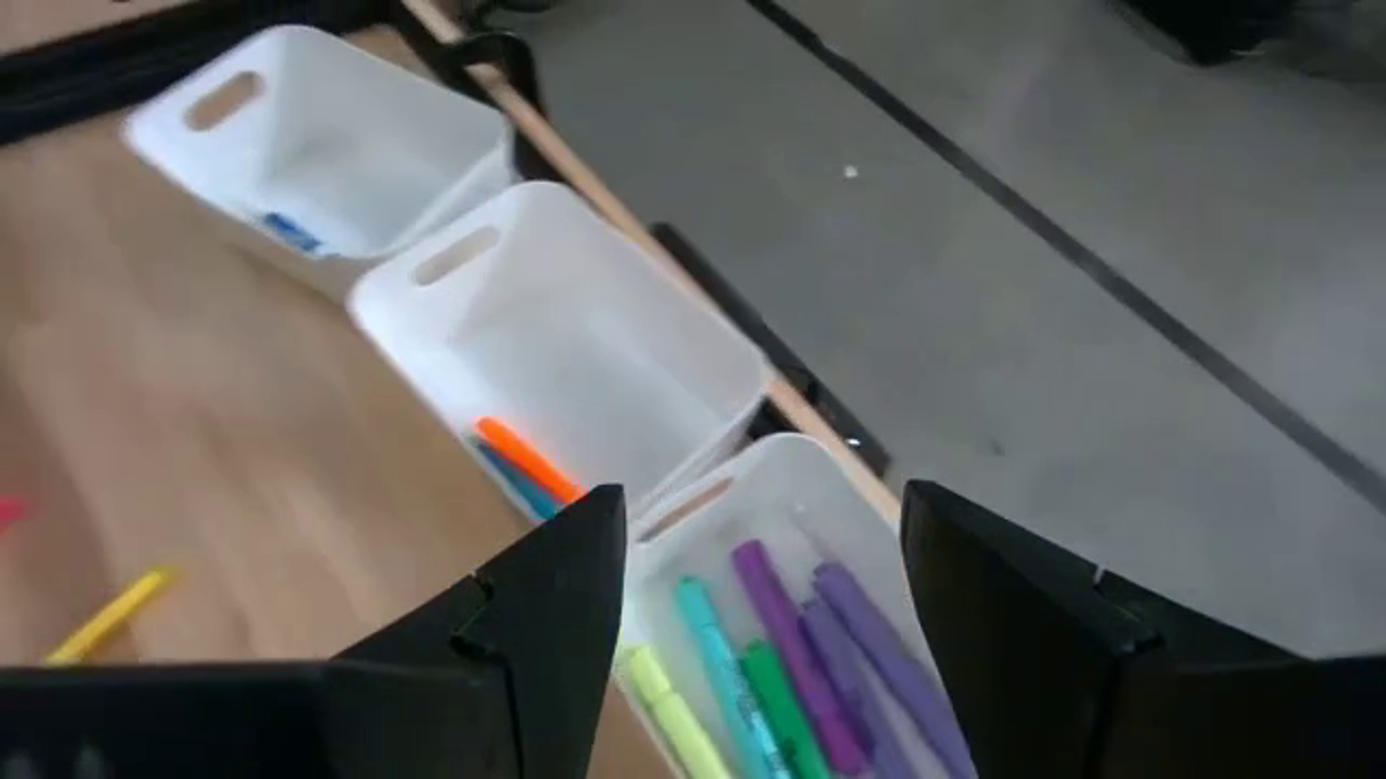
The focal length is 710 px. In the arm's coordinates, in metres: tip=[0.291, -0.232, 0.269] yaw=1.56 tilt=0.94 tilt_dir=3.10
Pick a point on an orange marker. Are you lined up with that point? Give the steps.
Orange marker: at (512, 446)
Spot straight below the gripper: (703, 735)
Offset right in the image ≈ -0.108 m
Offset up in the image ≈ 0.145 m
Image right, in the arm's axes = (cos(yaw), sin(yaw)) = (cos(1.56), sin(1.56)) = (0.011, 1.000)
Image up, in the arm's axes = (-sin(yaw), cos(yaw)) = (-1.000, 0.011)
Move = offset right · image right + offset up · image up = -0.108 · (0.011, 1.000) + 0.145 · (-1.000, 0.011) = (-0.146, -0.106) m
Goal = tip + move = (0.291, -0.232) + (-0.146, -0.106) = (0.145, -0.338) m
Distance to move = √((-0.146)² + (-0.106)²) = 0.180 m
Lined up (within 0.02 m)? 0.180 ≥ 0.02, so no
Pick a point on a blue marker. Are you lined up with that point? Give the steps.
Blue marker: at (743, 715)
Spot straight below the gripper: (703, 735)
Offset right in the image ≈ 0.019 m
Offset up in the image ≈ 0.008 m
Image right, in the arm's axes = (cos(yaw), sin(yaw)) = (cos(1.56), sin(1.56)) = (0.011, 1.000)
Image up, in the arm's axes = (-sin(yaw), cos(yaw)) = (-1.000, 0.011)
Move = offset right · image right + offset up · image up = 0.019 · (0.011, 1.000) + 0.008 · (-1.000, 0.011) = (-0.008, 0.019) m
Goal = tip + move = (0.291, -0.232) + (-0.008, 0.019) = (0.283, -0.213) m
Distance to move = √((-0.008)² + 0.019²) = 0.021 m
Lined up (within 0.02 m)? 0.021 ≥ 0.02, so no
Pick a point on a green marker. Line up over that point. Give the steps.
Green marker: at (763, 667)
Spot straight below the gripper: (703, 735)
Offset right in the image ≈ 0.029 m
Offset up in the image ≈ 0.029 m
Image right, in the arm's axes = (cos(yaw), sin(yaw)) = (cos(1.56), sin(1.56)) = (0.011, 1.000)
Image up, in the arm's axes = (-sin(yaw), cos(yaw)) = (-1.000, 0.011)
Move = offset right · image right + offset up · image up = 0.029 · (0.011, 1.000) + 0.029 · (-1.000, 0.011) = (-0.029, 0.029) m
Goal = tip + move = (0.291, -0.232) + (-0.029, 0.029) = (0.262, -0.203) m
Distance to move = √((-0.029)² + 0.029²) = 0.041 m
Lined up already (within 0.02 m)? 0.041 ≥ 0.02, so no
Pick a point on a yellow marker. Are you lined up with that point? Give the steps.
Yellow marker: at (122, 606)
Spot straight below the gripper: (703, 735)
Offset right in the image ≈ -0.288 m
Offset up in the image ≈ 0.055 m
Image right, in the arm's axes = (cos(yaw), sin(yaw)) = (cos(1.56), sin(1.56)) = (0.011, 1.000)
Image up, in the arm's axes = (-sin(yaw), cos(yaw)) = (-1.000, 0.011)
Move = offset right · image right + offset up · image up = -0.288 · (0.011, 1.000) + 0.055 · (-1.000, 0.011) = (-0.058, -0.287) m
Goal = tip + move = (0.291, -0.232) + (-0.058, -0.287) = (0.233, -0.519) m
Distance to move = √((-0.058)² + (-0.287)²) = 0.293 m
Lined up (within 0.02 m)? 0.293 ≥ 0.02, so no
